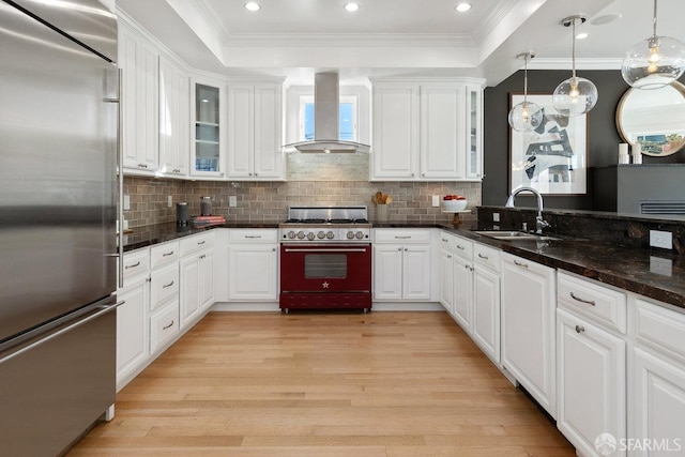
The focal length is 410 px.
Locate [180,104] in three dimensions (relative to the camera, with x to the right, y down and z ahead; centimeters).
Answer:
(-154, -118, 390)

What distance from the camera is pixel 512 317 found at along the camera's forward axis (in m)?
2.38

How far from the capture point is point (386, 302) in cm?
425

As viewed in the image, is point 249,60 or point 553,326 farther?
point 249,60

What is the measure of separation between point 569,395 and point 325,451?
109 centimetres

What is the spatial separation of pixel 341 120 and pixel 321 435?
349cm

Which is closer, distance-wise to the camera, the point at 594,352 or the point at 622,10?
the point at 594,352

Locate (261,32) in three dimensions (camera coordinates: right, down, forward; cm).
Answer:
(-77, -188, 393)

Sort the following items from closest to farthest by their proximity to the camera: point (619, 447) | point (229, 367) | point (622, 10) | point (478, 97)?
1. point (619, 447)
2. point (229, 367)
3. point (622, 10)
4. point (478, 97)

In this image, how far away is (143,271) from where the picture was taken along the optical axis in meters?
2.55

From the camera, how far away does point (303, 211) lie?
4715 mm

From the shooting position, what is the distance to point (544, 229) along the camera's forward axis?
3.15 m

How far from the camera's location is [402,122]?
4.37 metres

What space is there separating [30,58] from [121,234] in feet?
2.72

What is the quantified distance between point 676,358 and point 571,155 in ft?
13.4

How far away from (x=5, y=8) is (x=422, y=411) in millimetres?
2453

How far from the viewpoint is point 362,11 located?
3.48 meters

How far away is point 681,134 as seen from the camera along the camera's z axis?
15.3ft

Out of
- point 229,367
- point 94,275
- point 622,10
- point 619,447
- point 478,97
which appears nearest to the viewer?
point 619,447

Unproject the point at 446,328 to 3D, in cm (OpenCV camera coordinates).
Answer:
(93, 89, 366)

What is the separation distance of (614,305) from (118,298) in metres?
2.34

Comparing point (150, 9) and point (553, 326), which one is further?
point (150, 9)

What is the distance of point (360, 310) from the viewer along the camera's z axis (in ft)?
13.8
